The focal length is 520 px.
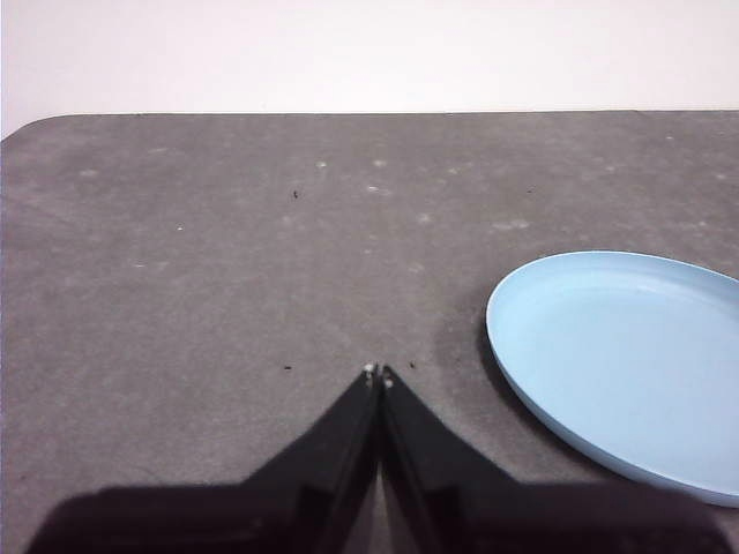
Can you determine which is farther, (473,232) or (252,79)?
(252,79)

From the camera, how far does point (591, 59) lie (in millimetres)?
754

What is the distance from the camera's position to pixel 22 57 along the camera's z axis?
660mm

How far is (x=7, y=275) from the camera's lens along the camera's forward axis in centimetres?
37.4

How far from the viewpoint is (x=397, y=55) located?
718mm

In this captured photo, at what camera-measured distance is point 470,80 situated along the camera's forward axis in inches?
29.46

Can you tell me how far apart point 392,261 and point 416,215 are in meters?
0.09

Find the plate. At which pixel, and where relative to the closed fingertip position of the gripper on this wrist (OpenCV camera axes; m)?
(629, 359), offset (0.150, 0.022, 0.181)

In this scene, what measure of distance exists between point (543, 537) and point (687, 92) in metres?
0.93

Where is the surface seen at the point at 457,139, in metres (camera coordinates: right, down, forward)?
(0.100, -0.176, 0.665)

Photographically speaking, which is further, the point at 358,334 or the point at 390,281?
the point at 390,281

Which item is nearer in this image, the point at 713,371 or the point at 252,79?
the point at 713,371

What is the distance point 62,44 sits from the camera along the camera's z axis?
66.0 cm

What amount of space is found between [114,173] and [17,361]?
0.29 m

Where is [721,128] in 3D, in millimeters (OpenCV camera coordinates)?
(480, -210, 737)

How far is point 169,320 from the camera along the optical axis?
336 mm

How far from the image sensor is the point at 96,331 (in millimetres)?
324

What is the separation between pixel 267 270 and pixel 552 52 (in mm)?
574
